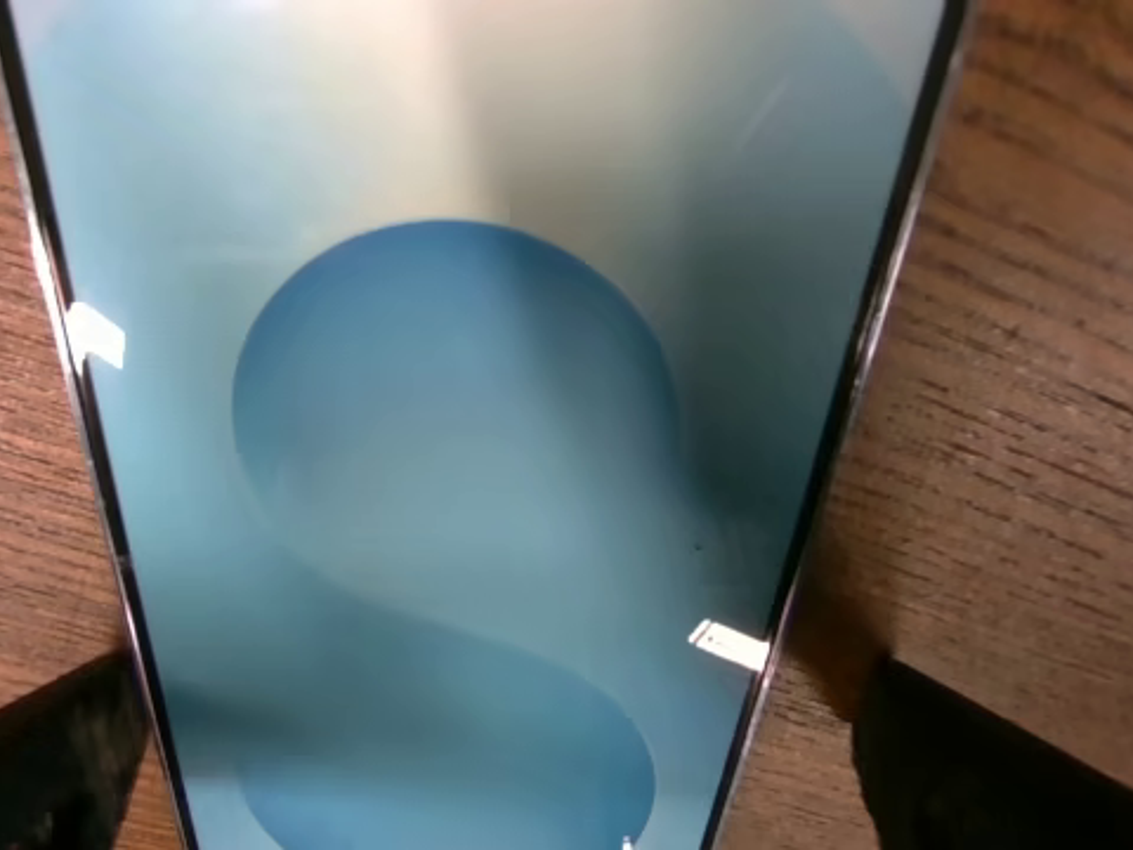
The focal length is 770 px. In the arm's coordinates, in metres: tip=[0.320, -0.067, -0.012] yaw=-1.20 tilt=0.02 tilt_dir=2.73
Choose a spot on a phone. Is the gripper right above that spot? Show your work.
Phone: pixel (470, 244)
Spot straight below the gripper: (504, 692)
Error right in the picture: about -0.004 m
Error up in the picture: about 0.057 m
Picture right, in the arm's axes = (cos(yaw), sin(yaw)) = (cos(-1.20), sin(-1.20)) = (0.362, -0.932)
Picture up, in the arm's axes = (-sin(yaw), cos(yaw)) = (0.932, 0.362)
Move = error right * picture right + error up * picture up = -0.004 * (0.362, -0.932) + 0.057 * (0.932, 0.362) = (0.052, 0.024) m
Goal = tip + move = (0.320, -0.067) + (0.052, 0.024) = (0.372, -0.043) m
Distance to move = sqrt(0.052^2 + 0.024^2) = 0.057 m
Lined up (within 0.02 m)? 0.057 >= 0.02, so no
